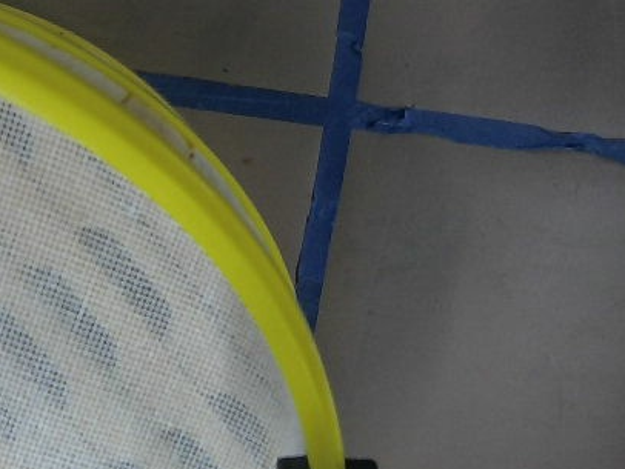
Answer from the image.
### Quick sanity check: the surface at (430, 116) more than 60 cm out from the camera?
A: No B: Yes
A

### what is distance of the surface at (493, 111) to the camera
A: 43.9 cm B: 26.0 cm
B

### distance camera the surface at (410, 371)
A: 15.2 cm B: 94.0 cm C: 51.2 cm D: 27.9 cm
D

